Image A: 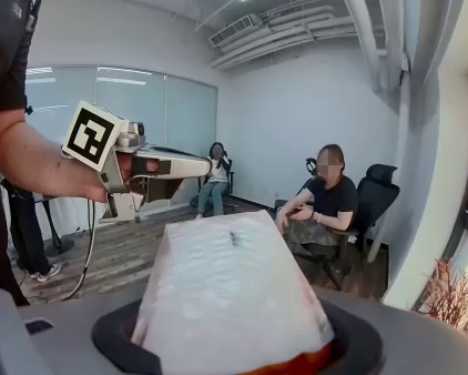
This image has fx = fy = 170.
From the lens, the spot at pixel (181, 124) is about 10 ft away.
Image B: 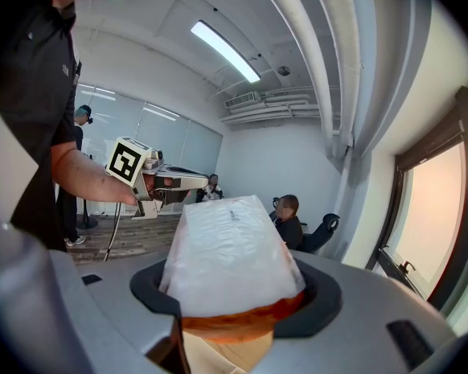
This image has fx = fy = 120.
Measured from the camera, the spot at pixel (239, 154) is 11 ft away.
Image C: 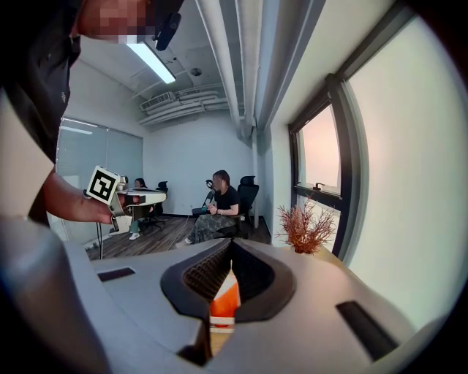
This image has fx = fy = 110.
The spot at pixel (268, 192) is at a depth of 7 ft.
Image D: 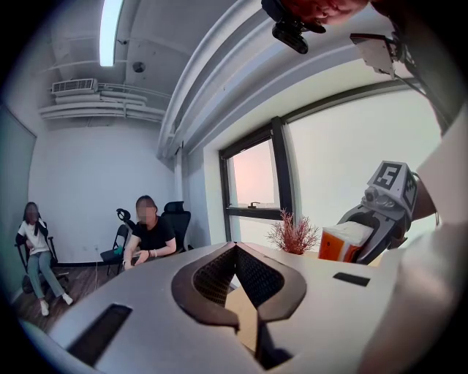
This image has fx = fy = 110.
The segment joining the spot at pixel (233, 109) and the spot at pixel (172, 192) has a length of 6 ft.
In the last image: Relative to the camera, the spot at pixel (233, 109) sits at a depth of 3 ft.
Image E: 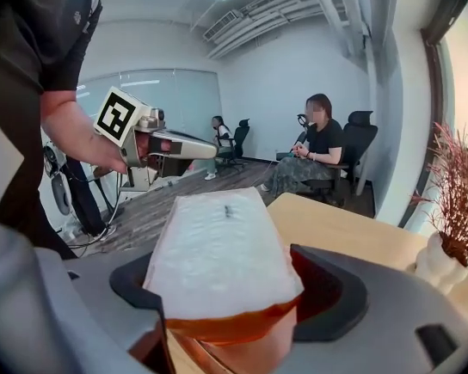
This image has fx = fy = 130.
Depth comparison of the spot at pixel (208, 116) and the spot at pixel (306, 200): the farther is the spot at pixel (208, 116).
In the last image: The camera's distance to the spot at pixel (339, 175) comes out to 3 ft.
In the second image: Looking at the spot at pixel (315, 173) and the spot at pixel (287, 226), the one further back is the spot at pixel (315, 173).
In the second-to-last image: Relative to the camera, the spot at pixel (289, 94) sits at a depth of 2 ft.
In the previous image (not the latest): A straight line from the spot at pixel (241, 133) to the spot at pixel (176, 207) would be 4 ft long.
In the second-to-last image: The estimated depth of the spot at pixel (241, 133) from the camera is 4 ft.
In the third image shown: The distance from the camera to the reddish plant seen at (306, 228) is 1 ft.
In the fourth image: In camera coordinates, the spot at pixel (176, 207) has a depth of 5 ft.
